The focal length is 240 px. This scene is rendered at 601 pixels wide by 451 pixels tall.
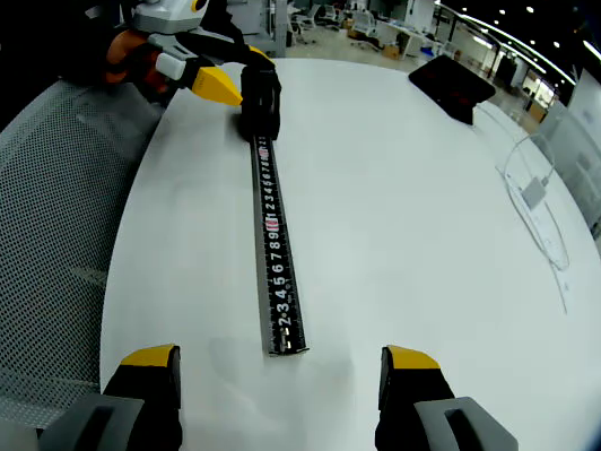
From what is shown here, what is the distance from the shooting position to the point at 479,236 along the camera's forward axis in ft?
0.69

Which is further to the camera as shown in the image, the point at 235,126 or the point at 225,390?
the point at 235,126

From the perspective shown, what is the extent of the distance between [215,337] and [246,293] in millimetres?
39

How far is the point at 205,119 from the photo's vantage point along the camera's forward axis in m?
0.28

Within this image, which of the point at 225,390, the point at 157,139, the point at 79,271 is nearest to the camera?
the point at 225,390

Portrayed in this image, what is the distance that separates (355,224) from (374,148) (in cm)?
11.7

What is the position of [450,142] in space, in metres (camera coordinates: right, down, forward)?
(0.233, -0.126, 0.302)

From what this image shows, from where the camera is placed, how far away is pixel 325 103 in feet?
1.04

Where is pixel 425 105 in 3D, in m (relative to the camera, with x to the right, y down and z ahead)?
(0.238, -0.222, 0.364)

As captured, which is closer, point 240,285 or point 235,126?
point 240,285

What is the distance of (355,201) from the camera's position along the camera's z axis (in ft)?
0.71

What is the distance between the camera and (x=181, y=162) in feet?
0.76

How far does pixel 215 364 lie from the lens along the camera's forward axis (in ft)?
0.44

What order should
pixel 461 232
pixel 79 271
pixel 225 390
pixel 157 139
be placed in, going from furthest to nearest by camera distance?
pixel 157 139
pixel 461 232
pixel 79 271
pixel 225 390

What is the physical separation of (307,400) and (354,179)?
19.9 cm

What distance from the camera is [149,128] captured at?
29.9 centimetres

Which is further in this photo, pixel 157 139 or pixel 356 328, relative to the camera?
pixel 157 139

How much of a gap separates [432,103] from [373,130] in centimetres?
22.3

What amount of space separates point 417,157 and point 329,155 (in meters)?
0.12

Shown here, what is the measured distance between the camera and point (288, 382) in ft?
0.43

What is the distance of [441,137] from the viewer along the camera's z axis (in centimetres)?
30.6

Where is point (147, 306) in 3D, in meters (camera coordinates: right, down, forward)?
(-0.115, 0.062, 0.147)

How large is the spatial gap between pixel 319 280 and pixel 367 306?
42 mm
